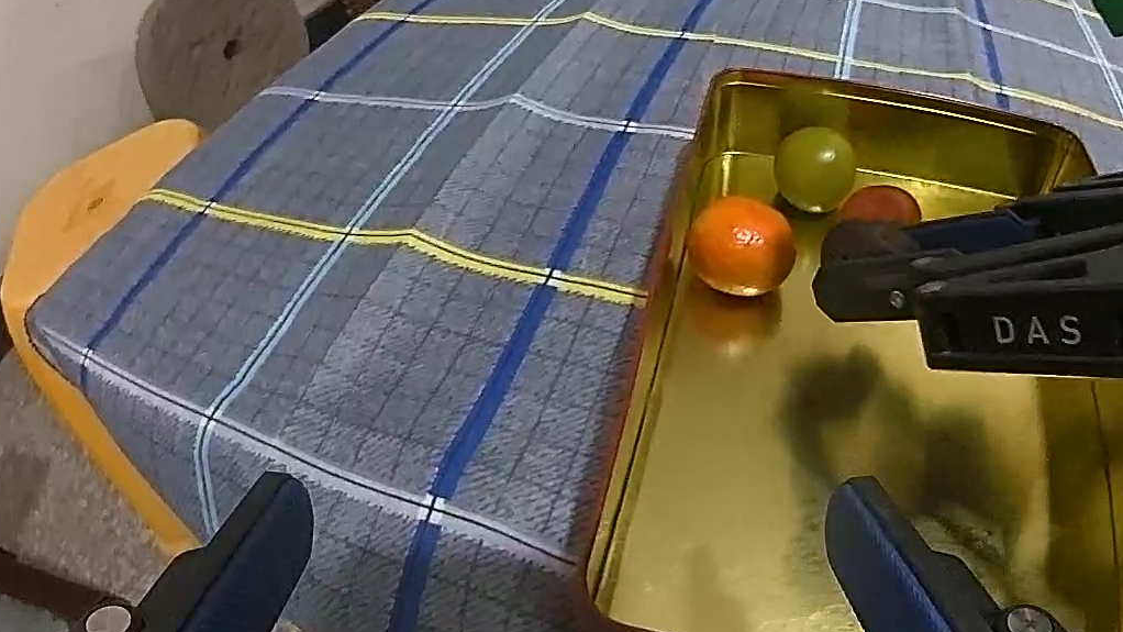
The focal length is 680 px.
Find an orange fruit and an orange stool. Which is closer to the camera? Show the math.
Orange fruit: at (737, 243), depth ≈ 23.3 cm
Orange stool: at (90, 193), depth ≈ 65.4 cm
Depths: 23.3 < 65.4
Closer: orange fruit
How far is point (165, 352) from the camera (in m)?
0.265
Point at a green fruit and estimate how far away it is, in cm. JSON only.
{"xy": [816, 163], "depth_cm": 26.2}
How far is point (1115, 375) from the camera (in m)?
0.095
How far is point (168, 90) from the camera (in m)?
1.273
